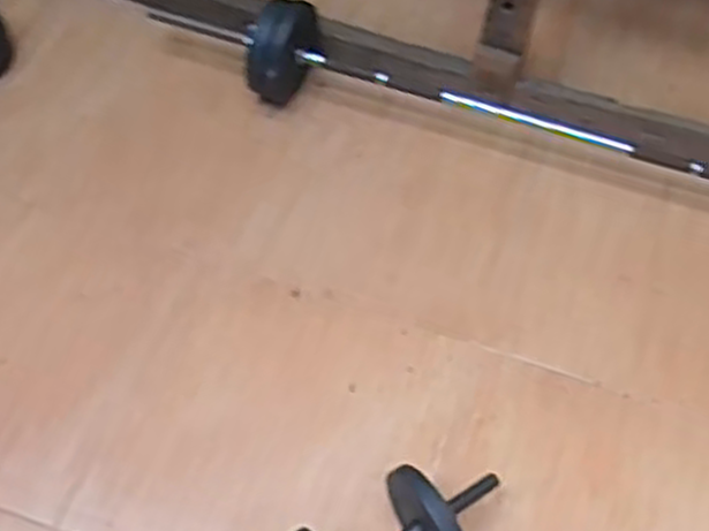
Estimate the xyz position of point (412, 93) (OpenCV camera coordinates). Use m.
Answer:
(0.106, -0.312, 1.674)

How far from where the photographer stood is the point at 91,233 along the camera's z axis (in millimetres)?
1580

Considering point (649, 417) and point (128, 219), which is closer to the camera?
point (649, 417)

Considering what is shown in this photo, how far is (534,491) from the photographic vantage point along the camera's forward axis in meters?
1.333

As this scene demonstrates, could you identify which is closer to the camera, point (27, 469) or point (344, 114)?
point (27, 469)

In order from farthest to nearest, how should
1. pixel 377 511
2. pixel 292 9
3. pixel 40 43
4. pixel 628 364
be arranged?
1. pixel 40 43
2. pixel 292 9
3. pixel 628 364
4. pixel 377 511

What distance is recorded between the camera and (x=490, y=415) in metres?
1.408

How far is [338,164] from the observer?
65.43 inches

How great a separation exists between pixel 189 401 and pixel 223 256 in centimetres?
27.3

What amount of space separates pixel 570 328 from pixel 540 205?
0.253m

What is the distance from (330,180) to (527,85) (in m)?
0.406

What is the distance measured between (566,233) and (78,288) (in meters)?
0.834

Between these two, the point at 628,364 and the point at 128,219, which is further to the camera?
the point at 128,219

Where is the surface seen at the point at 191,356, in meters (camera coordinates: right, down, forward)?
(-0.254, 0.144, 1.454)

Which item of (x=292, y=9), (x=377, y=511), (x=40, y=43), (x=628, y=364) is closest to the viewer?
(x=377, y=511)

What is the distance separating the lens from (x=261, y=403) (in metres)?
1.424

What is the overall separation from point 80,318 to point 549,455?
0.773m

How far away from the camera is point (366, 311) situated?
4.955ft

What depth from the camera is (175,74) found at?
1.739 m

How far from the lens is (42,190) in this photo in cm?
162.5

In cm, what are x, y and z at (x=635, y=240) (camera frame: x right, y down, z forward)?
(50.0, -4.5, 160.0)

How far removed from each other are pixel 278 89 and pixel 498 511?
0.828 m

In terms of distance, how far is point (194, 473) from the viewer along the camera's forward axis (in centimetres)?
136.1
